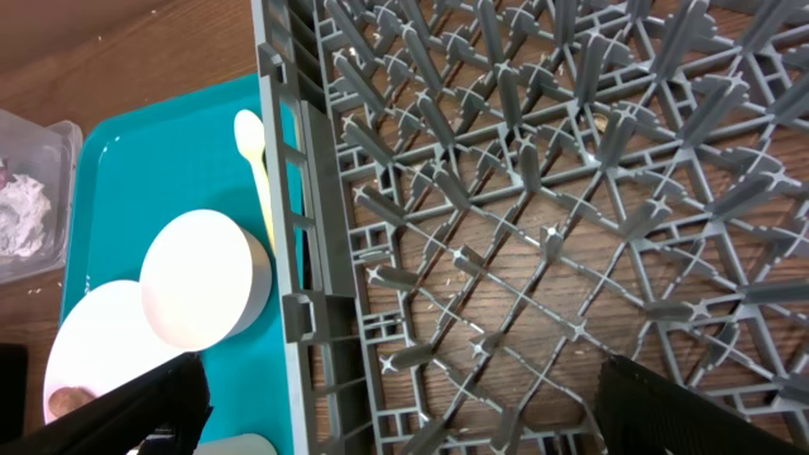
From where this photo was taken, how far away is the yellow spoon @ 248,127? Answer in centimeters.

It's about 40.1 cm away.

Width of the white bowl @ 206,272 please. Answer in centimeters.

I'd say 11.6 cm.

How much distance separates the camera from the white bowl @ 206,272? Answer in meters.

About 0.388 m from the camera.

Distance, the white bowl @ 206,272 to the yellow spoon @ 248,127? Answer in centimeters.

They're about 14.6 cm apart.

